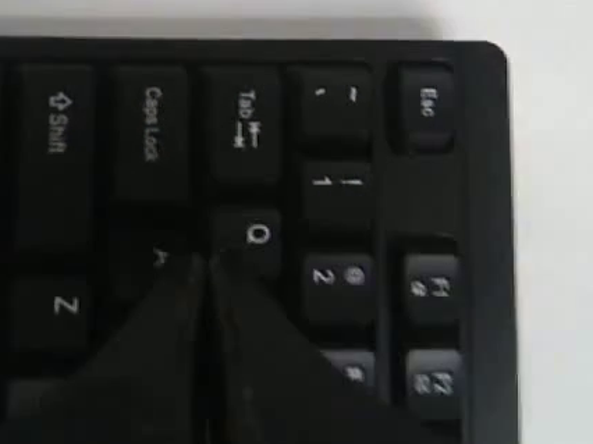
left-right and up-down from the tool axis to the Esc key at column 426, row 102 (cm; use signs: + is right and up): (5, 3)
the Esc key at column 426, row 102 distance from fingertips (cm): 7
